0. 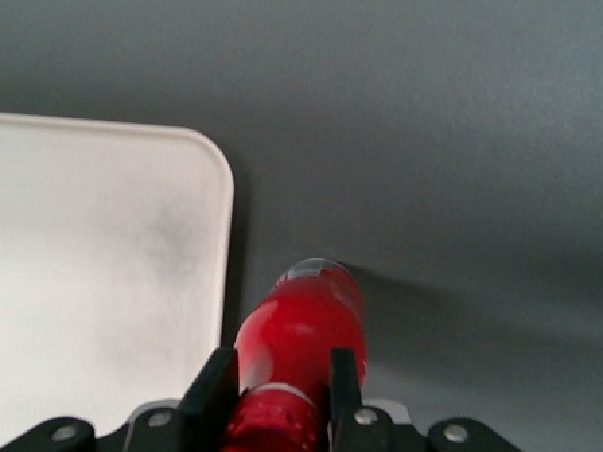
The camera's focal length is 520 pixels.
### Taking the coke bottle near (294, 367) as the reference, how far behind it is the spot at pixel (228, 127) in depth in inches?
6.2

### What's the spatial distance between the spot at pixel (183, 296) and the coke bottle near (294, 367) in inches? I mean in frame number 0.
7.1

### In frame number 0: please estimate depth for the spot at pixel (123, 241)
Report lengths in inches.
12.5

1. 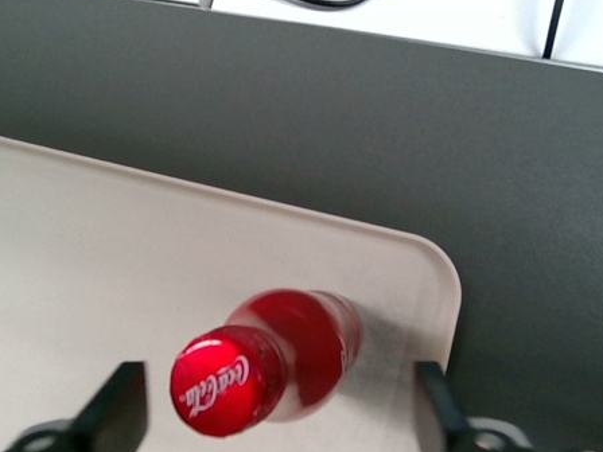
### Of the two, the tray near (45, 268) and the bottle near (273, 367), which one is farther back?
tray

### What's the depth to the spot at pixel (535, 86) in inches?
12.5

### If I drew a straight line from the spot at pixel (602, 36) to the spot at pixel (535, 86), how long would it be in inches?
2.3

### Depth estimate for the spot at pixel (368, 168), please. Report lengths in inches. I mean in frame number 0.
11.7

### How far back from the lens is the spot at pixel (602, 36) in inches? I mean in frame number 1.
12.6

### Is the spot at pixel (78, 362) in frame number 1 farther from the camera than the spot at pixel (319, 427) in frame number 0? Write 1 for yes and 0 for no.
1

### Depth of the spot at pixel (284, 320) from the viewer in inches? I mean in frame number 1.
7.5

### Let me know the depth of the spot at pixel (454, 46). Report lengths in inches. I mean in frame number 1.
13.2

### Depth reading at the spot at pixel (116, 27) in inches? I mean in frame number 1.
14.6

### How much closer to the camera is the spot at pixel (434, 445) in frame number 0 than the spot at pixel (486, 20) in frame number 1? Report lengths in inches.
9.1

